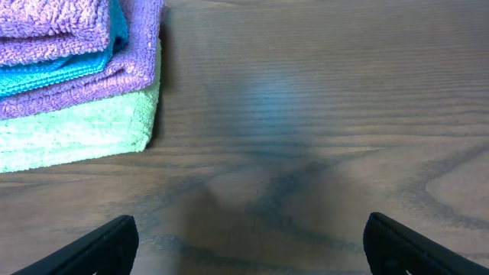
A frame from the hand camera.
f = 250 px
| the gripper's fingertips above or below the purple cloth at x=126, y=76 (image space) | below |
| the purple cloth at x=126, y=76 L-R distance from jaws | 8.2 cm left |
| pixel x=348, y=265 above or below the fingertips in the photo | below |
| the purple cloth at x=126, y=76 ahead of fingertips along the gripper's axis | 10.1 cm |
